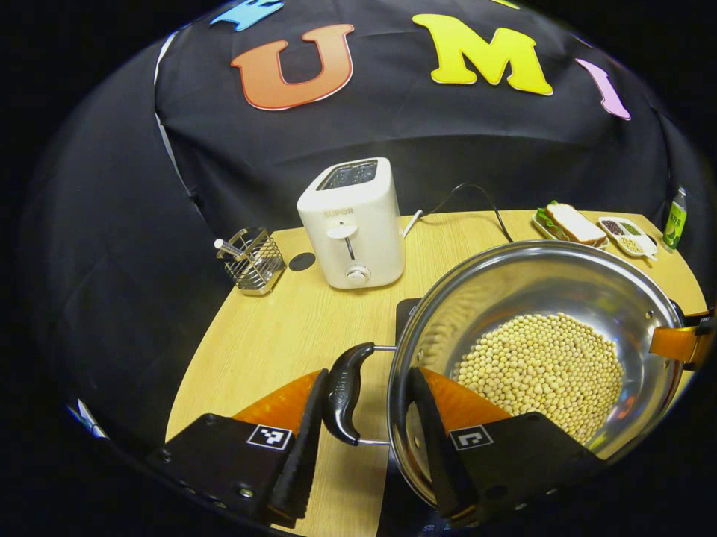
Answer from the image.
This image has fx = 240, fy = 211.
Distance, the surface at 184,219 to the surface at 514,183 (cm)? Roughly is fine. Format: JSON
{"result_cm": 82}
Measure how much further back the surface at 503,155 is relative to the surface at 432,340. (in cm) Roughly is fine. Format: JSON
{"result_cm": 26}
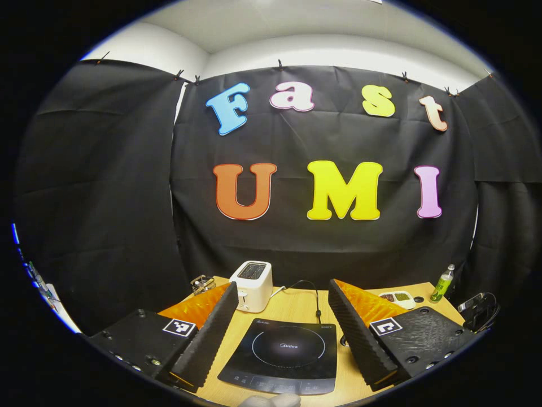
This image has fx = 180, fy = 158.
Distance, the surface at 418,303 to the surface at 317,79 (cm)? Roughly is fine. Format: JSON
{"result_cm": 128}
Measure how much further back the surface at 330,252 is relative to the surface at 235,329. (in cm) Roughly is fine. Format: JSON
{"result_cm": 30}
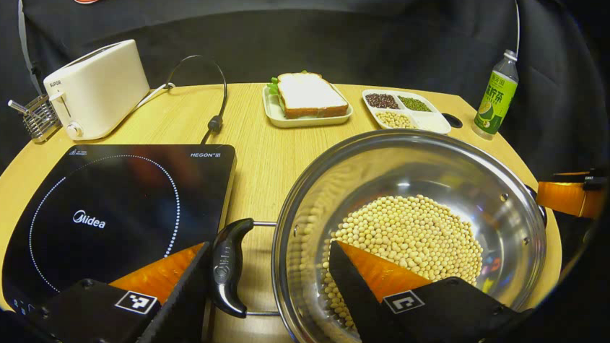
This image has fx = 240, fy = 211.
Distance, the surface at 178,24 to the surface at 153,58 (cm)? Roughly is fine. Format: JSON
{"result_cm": 12}
